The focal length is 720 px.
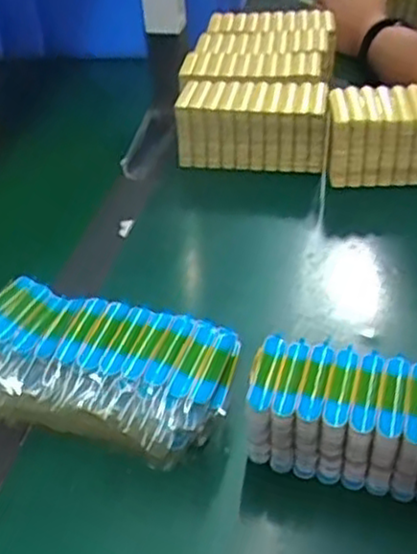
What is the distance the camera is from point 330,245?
2.271 ft

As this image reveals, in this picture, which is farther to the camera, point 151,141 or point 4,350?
point 151,141

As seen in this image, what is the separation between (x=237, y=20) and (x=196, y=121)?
22.9cm

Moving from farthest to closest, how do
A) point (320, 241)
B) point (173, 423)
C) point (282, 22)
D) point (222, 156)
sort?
point (282, 22)
point (222, 156)
point (320, 241)
point (173, 423)

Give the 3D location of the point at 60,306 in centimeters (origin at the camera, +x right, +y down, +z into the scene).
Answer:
(-10.2, 2.1, 49.5)

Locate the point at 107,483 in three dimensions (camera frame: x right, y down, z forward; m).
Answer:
(-0.066, 0.135, 0.461)

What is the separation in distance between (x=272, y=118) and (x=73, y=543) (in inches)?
18.95

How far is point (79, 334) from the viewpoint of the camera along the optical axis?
46.4 centimetres

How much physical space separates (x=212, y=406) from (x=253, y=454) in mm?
51

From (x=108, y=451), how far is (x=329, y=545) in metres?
0.15

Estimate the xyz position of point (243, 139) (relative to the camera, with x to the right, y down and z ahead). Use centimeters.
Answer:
(3.7, -14.6, 77.2)

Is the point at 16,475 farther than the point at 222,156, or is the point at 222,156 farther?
the point at 222,156

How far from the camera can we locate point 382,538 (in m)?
0.43

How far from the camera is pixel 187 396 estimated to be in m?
0.43

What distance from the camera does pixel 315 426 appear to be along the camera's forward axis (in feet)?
1.40

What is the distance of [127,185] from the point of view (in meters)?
0.77

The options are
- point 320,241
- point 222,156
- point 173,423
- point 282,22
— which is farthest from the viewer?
point 282,22

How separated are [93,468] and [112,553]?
0.06m

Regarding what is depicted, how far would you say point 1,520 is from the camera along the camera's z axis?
42.9cm

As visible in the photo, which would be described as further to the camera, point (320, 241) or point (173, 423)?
point (320, 241)

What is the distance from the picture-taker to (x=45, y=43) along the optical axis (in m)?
1.06

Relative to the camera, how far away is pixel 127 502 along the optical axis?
45.8 cm

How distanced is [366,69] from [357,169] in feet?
0.99
